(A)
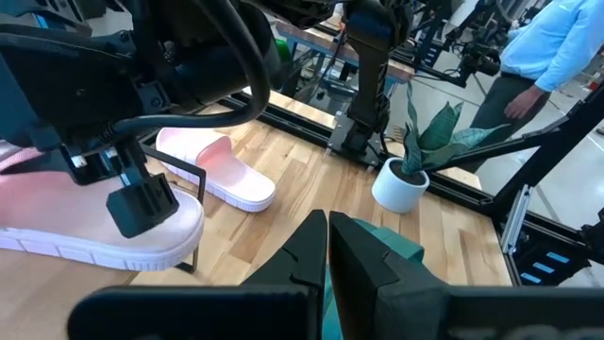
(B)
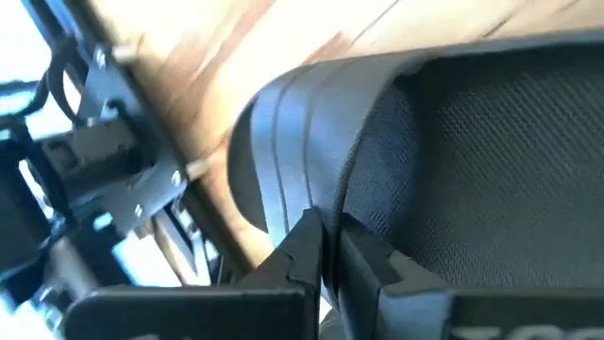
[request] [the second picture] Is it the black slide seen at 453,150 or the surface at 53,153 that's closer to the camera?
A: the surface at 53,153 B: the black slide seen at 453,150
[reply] B
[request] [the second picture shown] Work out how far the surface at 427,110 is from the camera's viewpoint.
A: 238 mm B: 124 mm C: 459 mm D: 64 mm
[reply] B
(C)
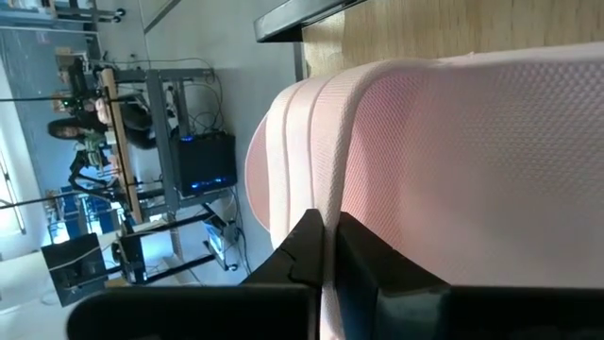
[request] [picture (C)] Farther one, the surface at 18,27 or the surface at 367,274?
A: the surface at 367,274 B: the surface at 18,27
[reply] B
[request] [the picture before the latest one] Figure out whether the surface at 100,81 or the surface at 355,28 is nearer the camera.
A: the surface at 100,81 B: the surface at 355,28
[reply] B
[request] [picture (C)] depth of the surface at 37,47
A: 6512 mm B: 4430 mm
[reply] B
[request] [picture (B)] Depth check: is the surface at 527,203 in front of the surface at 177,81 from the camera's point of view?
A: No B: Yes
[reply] B
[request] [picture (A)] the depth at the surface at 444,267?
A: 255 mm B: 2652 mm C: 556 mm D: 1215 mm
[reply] C
